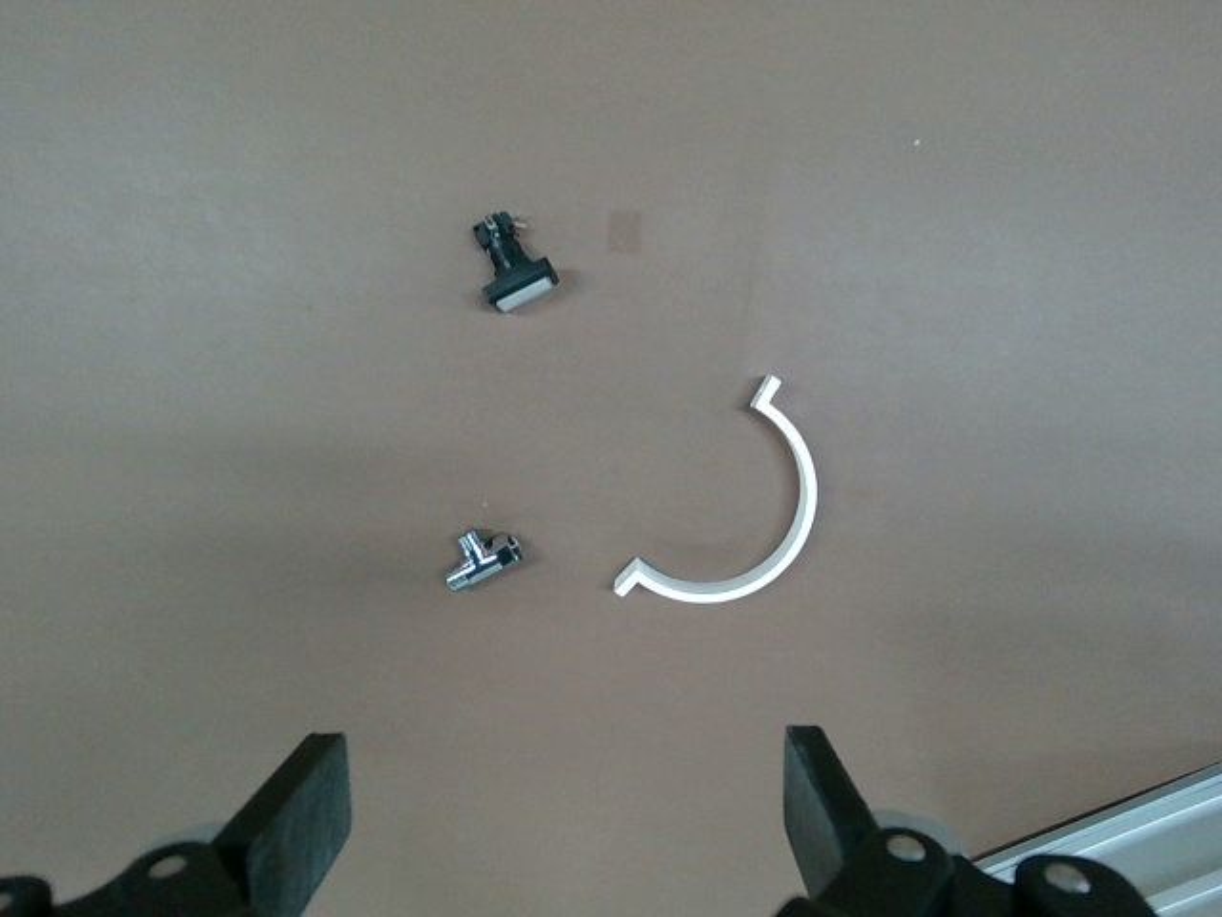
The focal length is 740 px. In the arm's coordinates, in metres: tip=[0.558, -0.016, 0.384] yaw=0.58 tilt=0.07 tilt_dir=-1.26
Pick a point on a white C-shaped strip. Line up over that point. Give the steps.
White C-shaped strip: pixel (638, 574)
Where the gripper would land: (612, 468)
Error right in the image ≈ 0.018 m
Error up in the image ≈ -0.078 m
Image right, in the arm's axes = (cos(yaw), sin(yaw)) = (cos(0.58), sin(0.58)) = (0.836, 0.548)
Image up, in the arm's axes = (-sin(yaw), cos(yaw)) = (-0.548, 0.836)
Move = error right × image right + error up × image up = 0.018 × (0.836, 0.548) + (-0.078) × (-0.548, 0.836) = (0.058, -0.055) m
New position = tip + move = (0.558, -0.016) + (0.058, -0.055) = (0.616, -0.071) m
Distance to move = √(0.058² + (-0.055)²) = 0.080 m
Lined up before moving (within 0.02 m)? 0.080 ≥ 0.02, so no
